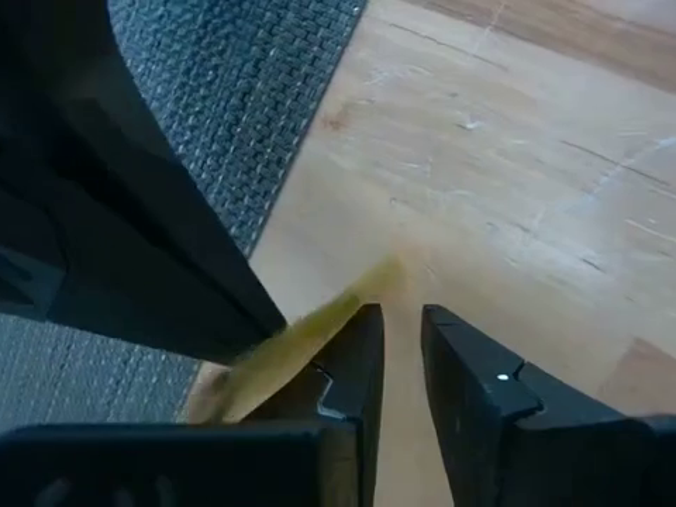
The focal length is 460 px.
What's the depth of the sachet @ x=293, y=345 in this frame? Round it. approximately 5 inches
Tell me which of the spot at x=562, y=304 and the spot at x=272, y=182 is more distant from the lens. the spot at x=272, y=182
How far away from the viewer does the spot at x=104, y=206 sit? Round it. approximately 3 inches
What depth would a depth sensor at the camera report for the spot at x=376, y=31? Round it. approximately 5 inches
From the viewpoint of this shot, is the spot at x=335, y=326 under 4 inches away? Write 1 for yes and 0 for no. 0
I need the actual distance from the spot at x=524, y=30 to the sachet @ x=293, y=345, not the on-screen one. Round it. approximately 4 inches
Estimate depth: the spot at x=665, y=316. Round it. approximately 3 inches
